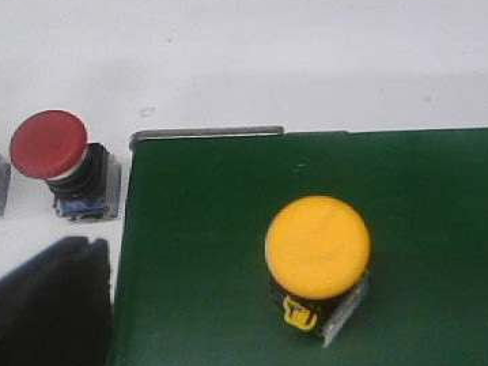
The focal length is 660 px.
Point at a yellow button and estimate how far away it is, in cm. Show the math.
Position in the image: (318, 242)
Opposite edges: (265, 247), (369, 247)
Apparent size = 369 - 265 = 104 px
True size ≈ 4.1 cm
Distance from the camera = focal length * true size / apparent size = 660 * 4.1 / 104 = 26.0 cm
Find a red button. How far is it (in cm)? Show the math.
Position in the image: (49, 143)
Opposite edges: (11, 144), (86, 144)
Apparent size = 86 - 11 = 75 px
True size ≈ 3.7 cm
Distance from the camera = focal length * true size / apparent size = 660 * 3.7 / 75 = 32.6 cm
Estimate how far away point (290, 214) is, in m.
0.267
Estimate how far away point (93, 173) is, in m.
0.366
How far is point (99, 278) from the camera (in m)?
0.096
